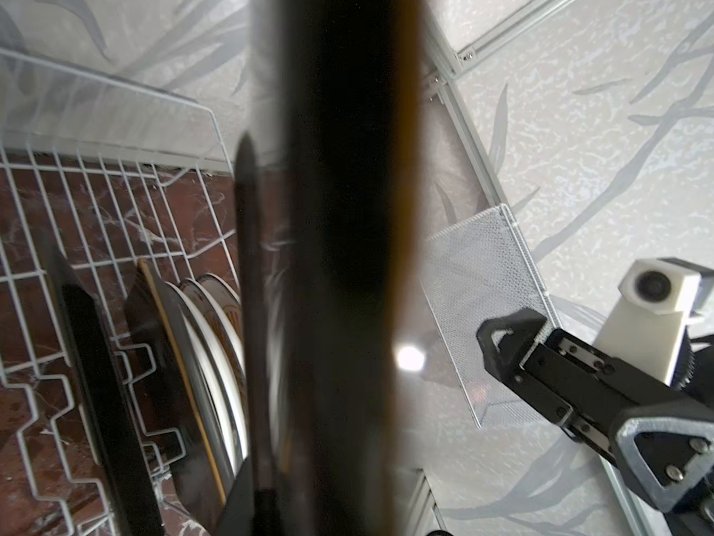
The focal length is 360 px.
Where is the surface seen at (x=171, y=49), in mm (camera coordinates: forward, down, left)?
(388, -238, 216)

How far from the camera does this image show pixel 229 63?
1.495ft

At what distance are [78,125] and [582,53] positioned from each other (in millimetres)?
799

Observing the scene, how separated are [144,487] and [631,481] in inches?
11.57

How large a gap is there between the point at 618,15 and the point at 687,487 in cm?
68.6

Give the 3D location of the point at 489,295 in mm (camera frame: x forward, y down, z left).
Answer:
(778, 52, -257)

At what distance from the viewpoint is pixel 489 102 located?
746 millimetres

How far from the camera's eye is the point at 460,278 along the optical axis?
2.617 feet

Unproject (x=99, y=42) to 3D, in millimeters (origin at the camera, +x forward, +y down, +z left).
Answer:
(331, -218, 265)

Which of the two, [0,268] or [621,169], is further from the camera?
[621,169]

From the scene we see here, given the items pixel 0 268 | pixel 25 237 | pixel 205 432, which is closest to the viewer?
pixel 205 432

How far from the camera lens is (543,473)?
0.791 m

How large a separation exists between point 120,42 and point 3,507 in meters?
0.423

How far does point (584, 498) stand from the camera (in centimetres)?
77.1

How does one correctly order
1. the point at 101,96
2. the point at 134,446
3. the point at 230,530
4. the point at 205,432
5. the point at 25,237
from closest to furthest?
the point at 230,530, the point at 134,446, the point at 205,432, the point at 25,237, the point at 101,96

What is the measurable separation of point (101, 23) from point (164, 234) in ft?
0.795

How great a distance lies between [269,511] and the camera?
0.069 m

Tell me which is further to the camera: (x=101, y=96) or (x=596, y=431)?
(x=101, y=96)

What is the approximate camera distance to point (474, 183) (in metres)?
0.771

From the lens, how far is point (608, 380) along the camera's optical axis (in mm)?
304

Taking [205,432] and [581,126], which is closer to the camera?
[205,432]

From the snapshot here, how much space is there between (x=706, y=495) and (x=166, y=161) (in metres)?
0.686

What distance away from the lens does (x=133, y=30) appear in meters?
0.340
